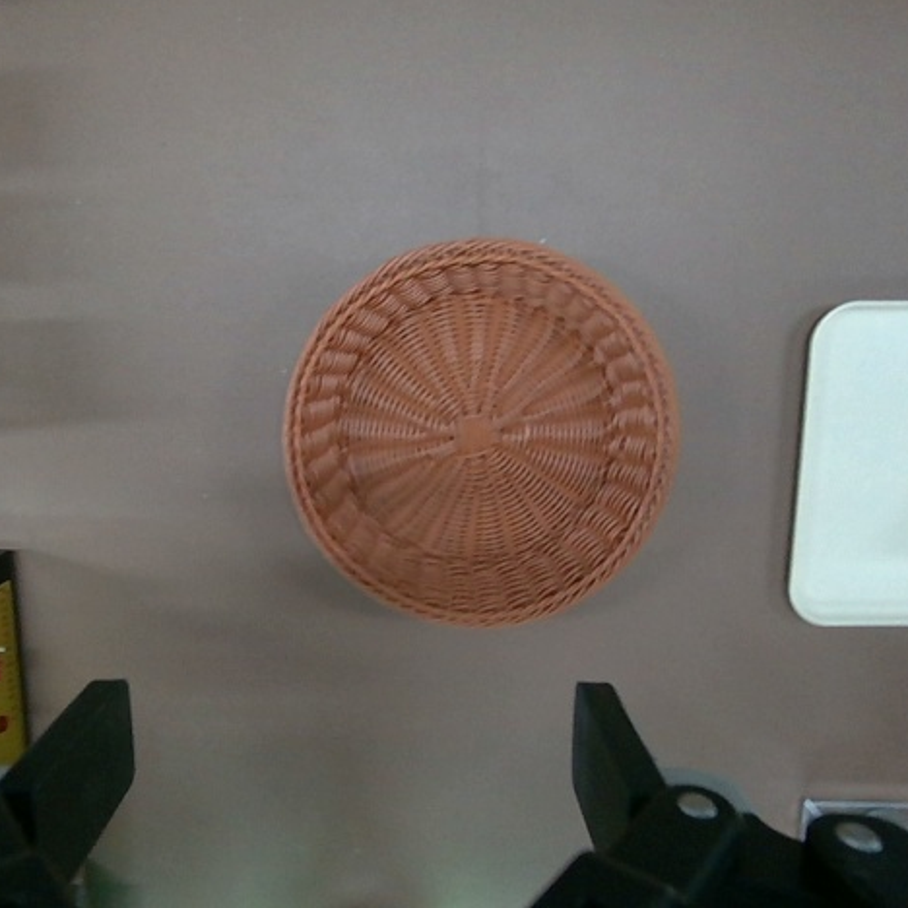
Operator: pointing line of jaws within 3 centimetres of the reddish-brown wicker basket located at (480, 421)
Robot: No.
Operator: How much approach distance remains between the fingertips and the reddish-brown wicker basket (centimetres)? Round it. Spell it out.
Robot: Forty-four centimetres.
